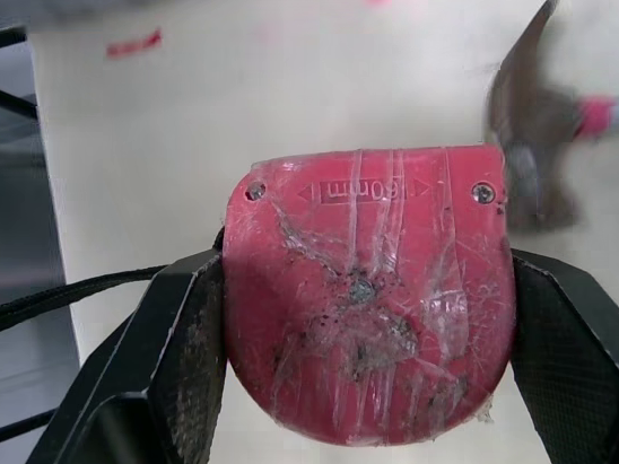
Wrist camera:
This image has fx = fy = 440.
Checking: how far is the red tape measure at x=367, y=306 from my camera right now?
0.081 m
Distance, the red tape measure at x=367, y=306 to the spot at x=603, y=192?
0.095 m
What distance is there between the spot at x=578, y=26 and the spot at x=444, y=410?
0.130 m
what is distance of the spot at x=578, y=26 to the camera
0.138 m
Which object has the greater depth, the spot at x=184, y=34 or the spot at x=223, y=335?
The spot at x=184, y=34
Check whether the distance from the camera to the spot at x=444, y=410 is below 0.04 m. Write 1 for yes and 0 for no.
0
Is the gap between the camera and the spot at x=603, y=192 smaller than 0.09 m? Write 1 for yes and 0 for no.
0
